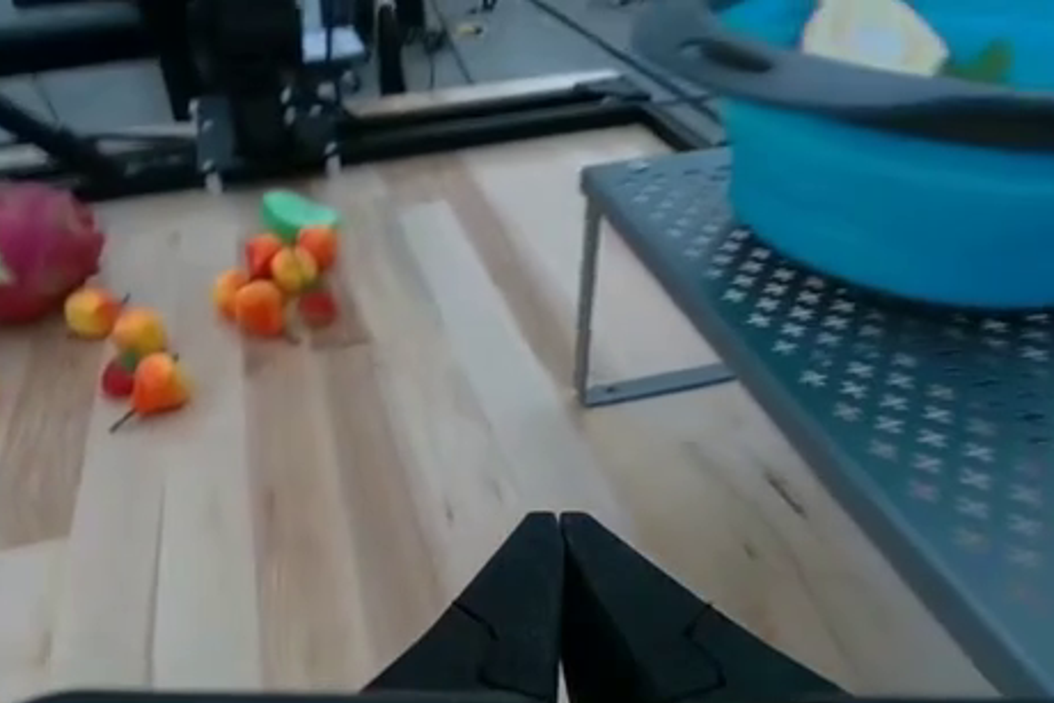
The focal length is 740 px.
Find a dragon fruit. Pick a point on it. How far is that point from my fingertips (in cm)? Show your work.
Where the fingertips would meet: at (561, 542), depth ≈ 10.9 cm
Dragon fruit: at (12, 239), depth ≈ 45.8 cm
Ahead = object depth - fingertip depth = 45.8 - 10.9 = 34.9 cm
Right of the fingertips ≈ -30.8 cm
Down from the fingertips ≈ -12.9 cm
Distance = √(ahead² + right² + down²) = √(34.9² + (-30.8)² + (-12.9)²) = 48.3 cm
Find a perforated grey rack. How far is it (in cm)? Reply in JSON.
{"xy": [1004, 436], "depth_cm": 19.9}
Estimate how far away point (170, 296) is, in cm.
53.2
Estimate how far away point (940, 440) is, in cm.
19.9
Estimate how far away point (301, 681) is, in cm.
29.9
